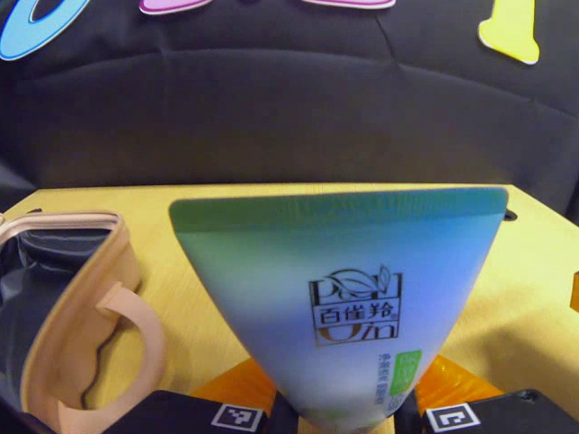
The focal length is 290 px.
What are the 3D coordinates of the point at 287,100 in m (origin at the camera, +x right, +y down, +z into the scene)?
(-0.009, -0.192, 0.388)

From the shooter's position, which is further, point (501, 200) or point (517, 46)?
point (517, 46)

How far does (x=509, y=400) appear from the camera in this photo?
0.183 ft

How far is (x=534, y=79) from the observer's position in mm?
328

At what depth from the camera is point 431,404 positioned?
0.072m

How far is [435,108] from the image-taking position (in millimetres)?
391

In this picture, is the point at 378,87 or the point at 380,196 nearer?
the point at 380,196

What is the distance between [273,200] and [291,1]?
0.415 metres

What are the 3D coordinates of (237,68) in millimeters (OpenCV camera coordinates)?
(-84, -235, 355)

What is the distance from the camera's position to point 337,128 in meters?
0.419

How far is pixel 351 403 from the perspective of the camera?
0.074 m

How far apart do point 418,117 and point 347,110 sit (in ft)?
0.396

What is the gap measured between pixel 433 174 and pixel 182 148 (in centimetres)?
44.5

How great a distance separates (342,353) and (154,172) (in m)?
0.498

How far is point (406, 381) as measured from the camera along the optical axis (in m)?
0.068

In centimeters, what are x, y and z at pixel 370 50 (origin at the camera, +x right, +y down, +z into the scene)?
(10.5, -27.3, 33.8)

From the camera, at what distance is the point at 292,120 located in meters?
0.411

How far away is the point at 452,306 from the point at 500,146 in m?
0.530

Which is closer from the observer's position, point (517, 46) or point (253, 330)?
point (253, 330)

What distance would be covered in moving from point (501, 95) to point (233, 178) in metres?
0.498

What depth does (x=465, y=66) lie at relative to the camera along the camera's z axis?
0.332 m
